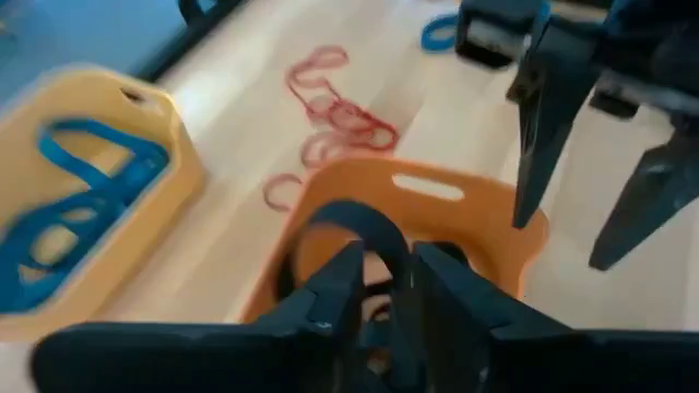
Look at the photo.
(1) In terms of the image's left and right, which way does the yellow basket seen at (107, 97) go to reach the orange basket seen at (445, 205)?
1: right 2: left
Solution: 1
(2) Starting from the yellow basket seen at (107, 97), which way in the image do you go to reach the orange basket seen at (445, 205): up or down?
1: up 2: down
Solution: 2
